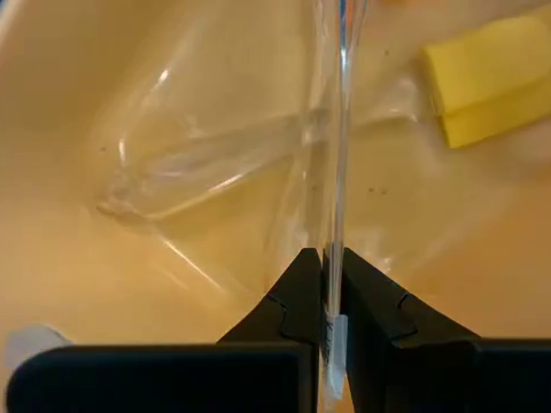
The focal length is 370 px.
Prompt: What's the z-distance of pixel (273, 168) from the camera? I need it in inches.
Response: 5.2 inches

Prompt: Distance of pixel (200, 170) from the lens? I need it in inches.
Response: 5.6 inches

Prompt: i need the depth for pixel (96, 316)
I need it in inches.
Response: 6.5 inches

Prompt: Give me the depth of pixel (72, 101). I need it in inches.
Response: 5.7 inches

